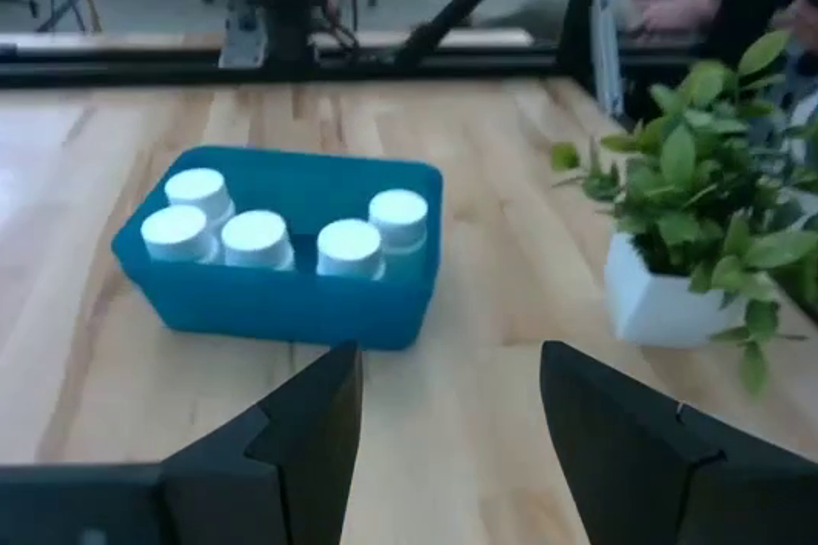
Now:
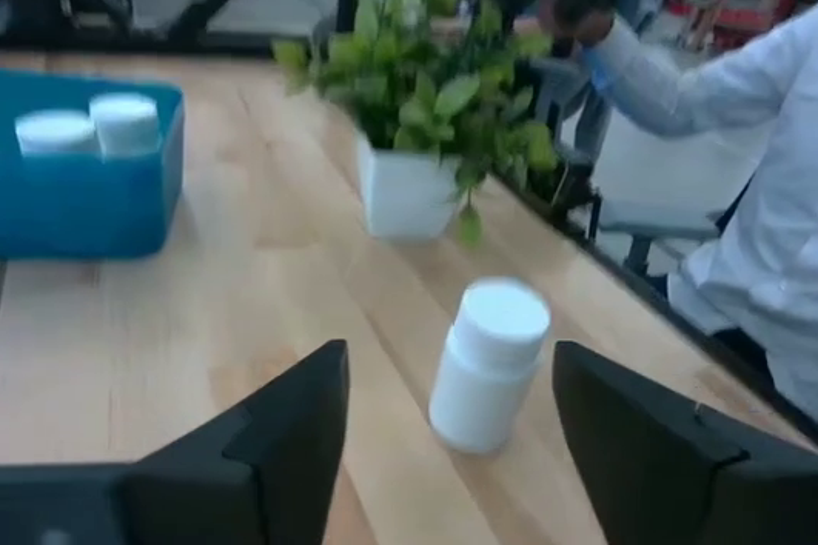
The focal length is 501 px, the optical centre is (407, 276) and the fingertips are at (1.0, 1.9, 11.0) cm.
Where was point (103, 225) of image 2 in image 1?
[375, 325]
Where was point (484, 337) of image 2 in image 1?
out of view
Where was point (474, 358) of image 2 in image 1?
out of view
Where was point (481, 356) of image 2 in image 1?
out of view
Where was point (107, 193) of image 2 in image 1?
[384, 302]
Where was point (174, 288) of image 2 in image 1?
[430, 389]
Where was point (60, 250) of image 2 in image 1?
[335, 338]
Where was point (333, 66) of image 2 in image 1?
[631, 198]
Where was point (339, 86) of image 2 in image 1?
[635, 216]
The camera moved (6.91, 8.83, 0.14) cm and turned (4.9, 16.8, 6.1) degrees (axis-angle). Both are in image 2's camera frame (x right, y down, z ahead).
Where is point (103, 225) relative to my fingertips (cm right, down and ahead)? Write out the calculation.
Match in image 1: (375, 325)
Lens distortion: small
Without the rotation = (375, 325) rotated by (-4.9, -16.8, -6.1) degrees = (227, 385)
Disparity in y = 385 − 225 = 160 px
Pixels from centre = 385 − 276 = 109 px
Depth = (focal length × move down − pixels from centre × move ahead) / disparity = (501 × 8.83 − 109 × 0.14) / 160 = (4423.83 − 15.26) / 160 = 4408.57 / 160 = 27.6 cm
Right of the camera ≈ -17.0 cm
Down from the camera ≈ -2.8 cm
Offset = (right, down, depth) − fingertips = (-17.0, -2.8, 27.6) − (1.0, 1.9, 11.0) = (-18.0, -4.7, 16.6) cm
Between the fingers? no
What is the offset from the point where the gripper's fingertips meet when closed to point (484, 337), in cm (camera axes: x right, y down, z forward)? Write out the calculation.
Match in image 1: out of view, so can't triangulate
Depth ≈ 19.1 cm
Right of the camera = (x − centre x) × depth / focal length = (484 − 407) × 19.1 / 501 = 2.9 cm
Down from the camera = (y − centre y) × depth / focal length = (337 − 276) × 19.1 / 501 = 2.3 cm
Offset = (right, down, depth) − fingertips = (2.9, 2.3, 19.1) − (1.0, 1.9, 11.0) = (1.9, 0.4, 8.1) cm
Between the fingers? no
